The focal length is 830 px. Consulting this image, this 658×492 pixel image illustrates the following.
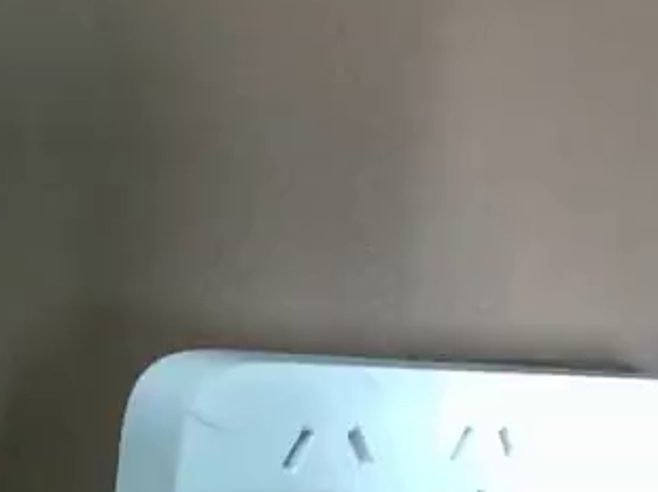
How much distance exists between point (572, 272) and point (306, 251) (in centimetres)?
9.2

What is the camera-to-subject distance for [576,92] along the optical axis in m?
0.242

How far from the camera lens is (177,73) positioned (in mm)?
172

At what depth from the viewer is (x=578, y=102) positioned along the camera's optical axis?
0.242 meters

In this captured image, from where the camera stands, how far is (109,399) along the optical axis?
0.160 meters

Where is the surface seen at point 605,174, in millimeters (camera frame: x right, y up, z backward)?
(86, 22, -248)

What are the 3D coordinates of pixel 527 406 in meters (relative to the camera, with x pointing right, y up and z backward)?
(0.045, -0.037, -0.183)

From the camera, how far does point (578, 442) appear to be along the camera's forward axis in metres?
0.192

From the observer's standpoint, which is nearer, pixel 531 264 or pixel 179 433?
pixel 179 433

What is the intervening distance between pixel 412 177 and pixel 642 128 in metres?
0.100

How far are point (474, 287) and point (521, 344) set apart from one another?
0.080 feet

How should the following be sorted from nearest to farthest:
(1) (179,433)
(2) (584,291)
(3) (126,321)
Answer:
(1) (179,433)
(3) (126,321)
(2) (584,291)

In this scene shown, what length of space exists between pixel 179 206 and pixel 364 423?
57 millimetres

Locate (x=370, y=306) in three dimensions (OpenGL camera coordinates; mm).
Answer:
(10, -14, -196)

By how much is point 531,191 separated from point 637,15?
0.080 meters

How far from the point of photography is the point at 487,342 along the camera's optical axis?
0.712ft

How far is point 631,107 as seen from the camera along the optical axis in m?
0.258

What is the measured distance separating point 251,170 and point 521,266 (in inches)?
3.39

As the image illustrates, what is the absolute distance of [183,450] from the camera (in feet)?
0.459

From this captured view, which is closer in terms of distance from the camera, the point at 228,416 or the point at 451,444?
the point at 228,416

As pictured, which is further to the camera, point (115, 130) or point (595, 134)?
point (595, 134)

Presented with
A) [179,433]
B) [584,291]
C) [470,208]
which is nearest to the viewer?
[179,433]

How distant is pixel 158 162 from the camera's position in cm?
16.8
